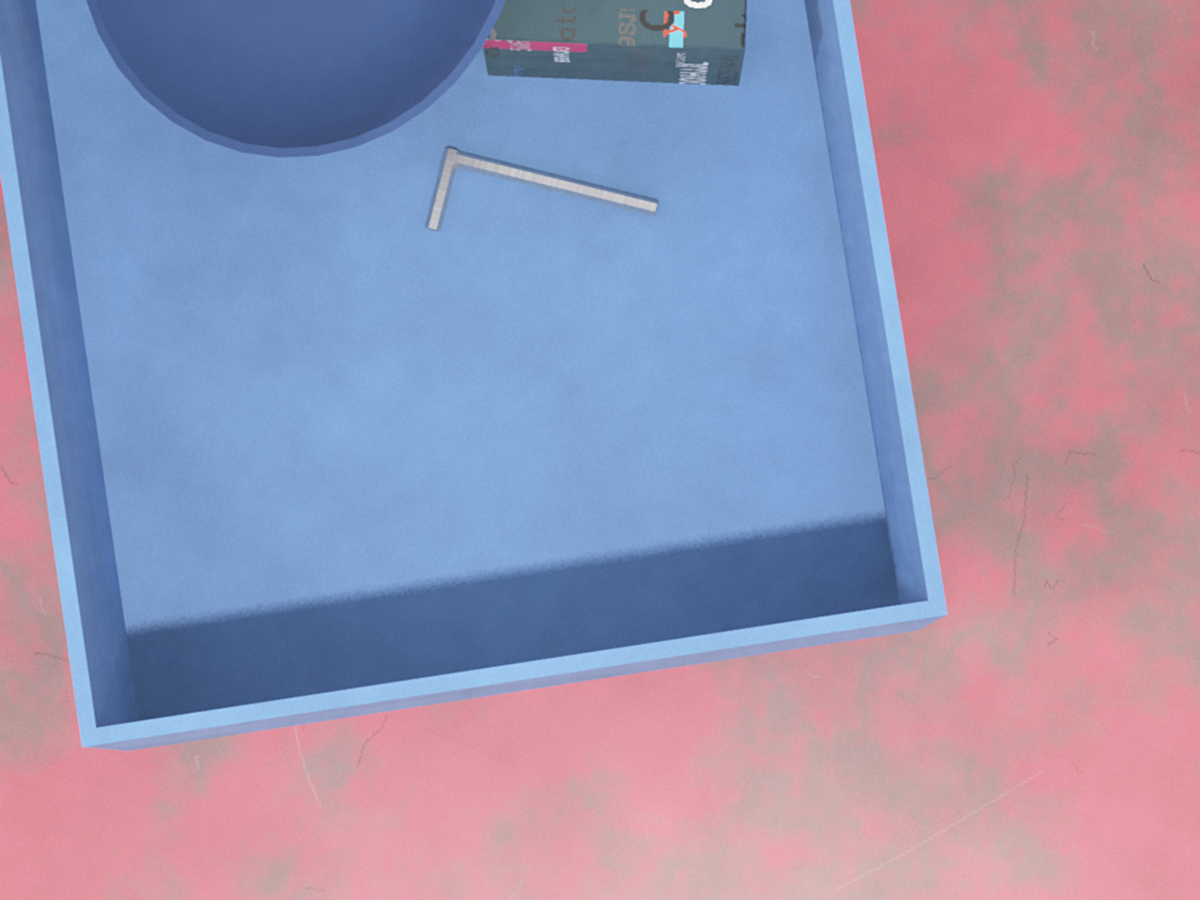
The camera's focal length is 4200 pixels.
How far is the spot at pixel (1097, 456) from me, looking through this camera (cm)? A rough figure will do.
137 cm
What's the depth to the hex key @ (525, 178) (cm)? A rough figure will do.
137 cm
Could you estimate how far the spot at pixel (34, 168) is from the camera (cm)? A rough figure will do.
131 cm
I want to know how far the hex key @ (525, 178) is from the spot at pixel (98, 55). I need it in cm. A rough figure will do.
15 cm
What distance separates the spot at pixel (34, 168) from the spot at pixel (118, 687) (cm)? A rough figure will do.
16 cm
